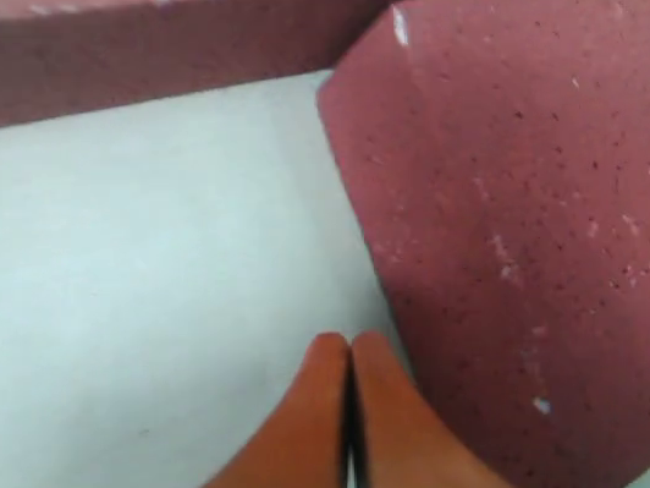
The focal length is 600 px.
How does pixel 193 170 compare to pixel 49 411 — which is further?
pixel 193 170

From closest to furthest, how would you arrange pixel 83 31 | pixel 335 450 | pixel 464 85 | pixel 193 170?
pixel 335 450, pixel 83 31, pixel 464 85, pixel 193 170

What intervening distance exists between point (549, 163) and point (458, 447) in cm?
7.5

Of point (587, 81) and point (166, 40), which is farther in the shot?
point (587, 81)

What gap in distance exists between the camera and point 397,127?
13.4cm

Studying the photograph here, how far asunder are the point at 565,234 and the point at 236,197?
8.0cm

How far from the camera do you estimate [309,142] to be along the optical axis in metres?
0.17

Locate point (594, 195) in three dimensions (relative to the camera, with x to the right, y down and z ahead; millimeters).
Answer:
(61, -11, 134)

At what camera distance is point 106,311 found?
5.50 inches

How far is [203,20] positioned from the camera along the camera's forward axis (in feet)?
0.37

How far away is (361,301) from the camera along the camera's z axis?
0.545 ft

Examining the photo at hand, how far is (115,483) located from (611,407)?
0.352 feet

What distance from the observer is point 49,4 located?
0.09 meters

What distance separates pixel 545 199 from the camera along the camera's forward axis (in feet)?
0.42

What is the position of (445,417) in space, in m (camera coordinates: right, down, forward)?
(0.031, 0.045, 0.159)

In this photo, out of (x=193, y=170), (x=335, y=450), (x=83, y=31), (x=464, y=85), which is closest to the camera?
(x=335, y=450)

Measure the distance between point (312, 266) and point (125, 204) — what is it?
0.05 meters

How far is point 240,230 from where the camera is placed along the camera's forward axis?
0.508ft

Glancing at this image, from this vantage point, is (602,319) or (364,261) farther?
(364,261)

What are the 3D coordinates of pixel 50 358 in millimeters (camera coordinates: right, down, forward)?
(-59, 25, 134)

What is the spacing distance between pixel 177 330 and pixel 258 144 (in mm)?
52

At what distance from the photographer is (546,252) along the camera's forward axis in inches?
4.97
